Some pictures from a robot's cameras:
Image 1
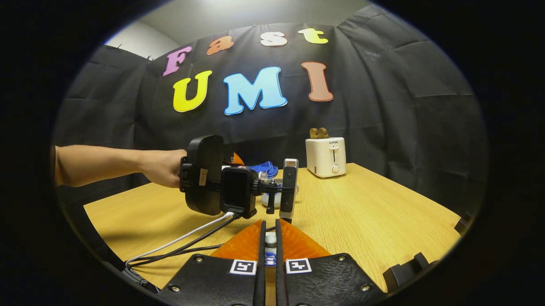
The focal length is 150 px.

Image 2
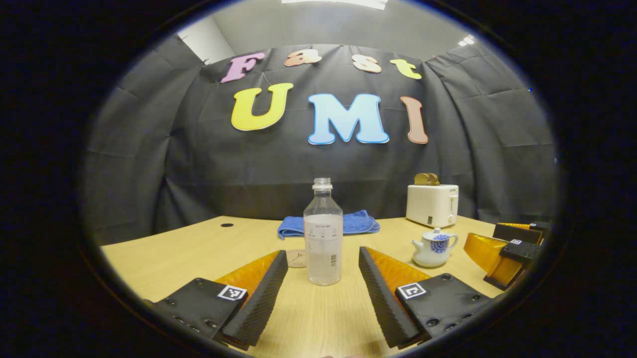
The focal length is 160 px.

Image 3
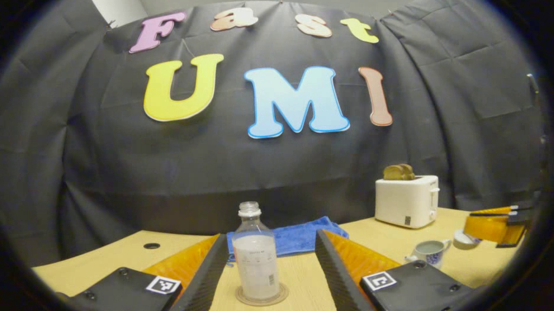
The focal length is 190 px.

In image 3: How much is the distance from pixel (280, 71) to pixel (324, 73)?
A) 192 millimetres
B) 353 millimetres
A)
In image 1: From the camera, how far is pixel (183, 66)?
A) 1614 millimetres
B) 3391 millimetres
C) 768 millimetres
C)
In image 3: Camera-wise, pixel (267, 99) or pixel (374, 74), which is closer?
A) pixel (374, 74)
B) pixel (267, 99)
B)
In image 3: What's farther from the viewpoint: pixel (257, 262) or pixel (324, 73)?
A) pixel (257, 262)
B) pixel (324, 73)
B)
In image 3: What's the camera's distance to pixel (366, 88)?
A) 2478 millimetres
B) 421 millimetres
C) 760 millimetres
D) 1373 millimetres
C)
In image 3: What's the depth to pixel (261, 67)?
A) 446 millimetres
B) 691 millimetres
B)
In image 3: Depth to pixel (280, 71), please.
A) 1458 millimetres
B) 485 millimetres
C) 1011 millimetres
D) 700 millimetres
D)
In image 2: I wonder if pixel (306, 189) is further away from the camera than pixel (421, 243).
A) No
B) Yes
B)
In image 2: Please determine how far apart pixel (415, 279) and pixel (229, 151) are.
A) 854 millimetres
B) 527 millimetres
A)
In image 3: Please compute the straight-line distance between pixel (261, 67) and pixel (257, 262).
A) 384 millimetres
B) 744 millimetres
B)
